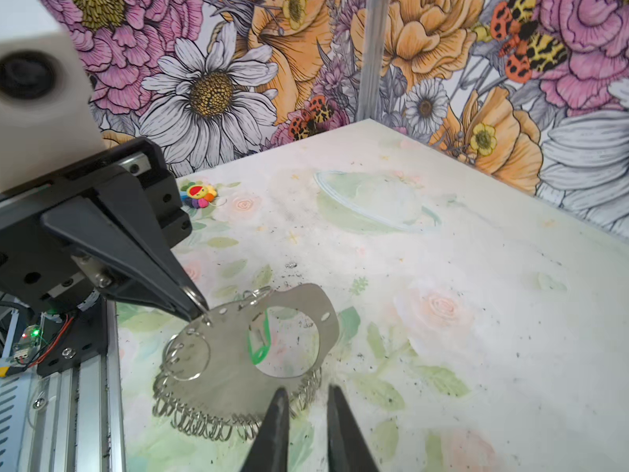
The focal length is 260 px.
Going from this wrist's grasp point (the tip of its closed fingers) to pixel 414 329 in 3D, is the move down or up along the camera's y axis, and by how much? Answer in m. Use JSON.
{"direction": "down", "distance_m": 0.055}

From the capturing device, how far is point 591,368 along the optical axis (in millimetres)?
294

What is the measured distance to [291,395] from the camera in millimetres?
242

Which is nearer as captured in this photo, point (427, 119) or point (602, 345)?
point (602, 345)

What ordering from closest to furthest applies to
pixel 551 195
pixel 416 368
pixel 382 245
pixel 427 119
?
pixel 416 368 → pixel 382 245 → pixel 551 195 → pixel 427 119

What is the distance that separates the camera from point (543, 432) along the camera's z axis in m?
0.25

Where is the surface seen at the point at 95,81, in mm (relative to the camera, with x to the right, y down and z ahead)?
(-417, -273, 502)

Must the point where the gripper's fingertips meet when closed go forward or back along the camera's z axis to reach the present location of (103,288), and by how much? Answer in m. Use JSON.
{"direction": "forward", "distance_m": 0.056}

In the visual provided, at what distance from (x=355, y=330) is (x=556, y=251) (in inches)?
13.71

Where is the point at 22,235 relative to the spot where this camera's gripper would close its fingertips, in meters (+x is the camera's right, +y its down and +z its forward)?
(-0.129, -0.055, 0.022)

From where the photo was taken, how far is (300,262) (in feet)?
1.37

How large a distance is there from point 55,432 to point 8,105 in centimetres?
32.7

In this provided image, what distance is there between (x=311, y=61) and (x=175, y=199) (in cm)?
64.1

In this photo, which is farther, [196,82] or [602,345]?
[196,82]

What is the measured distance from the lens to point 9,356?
1.035 ft

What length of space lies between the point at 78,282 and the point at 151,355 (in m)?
0.20

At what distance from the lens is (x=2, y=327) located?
1.118ft

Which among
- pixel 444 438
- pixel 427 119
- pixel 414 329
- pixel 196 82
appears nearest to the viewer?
pixel 444 438

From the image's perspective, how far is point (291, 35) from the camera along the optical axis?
25.06 inches

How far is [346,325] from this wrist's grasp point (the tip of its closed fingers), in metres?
0.25

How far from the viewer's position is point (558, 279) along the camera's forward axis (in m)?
0.38

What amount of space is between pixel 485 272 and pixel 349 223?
220mm

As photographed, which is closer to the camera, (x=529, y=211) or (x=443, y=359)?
(x=443, y=359)

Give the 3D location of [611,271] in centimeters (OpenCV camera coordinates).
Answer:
(42.9, 4.9, 39.0)

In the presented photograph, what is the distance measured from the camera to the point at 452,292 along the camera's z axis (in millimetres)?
369

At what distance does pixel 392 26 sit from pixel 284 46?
0.947ft

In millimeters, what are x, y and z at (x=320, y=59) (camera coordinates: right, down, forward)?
(15, -422, 699)
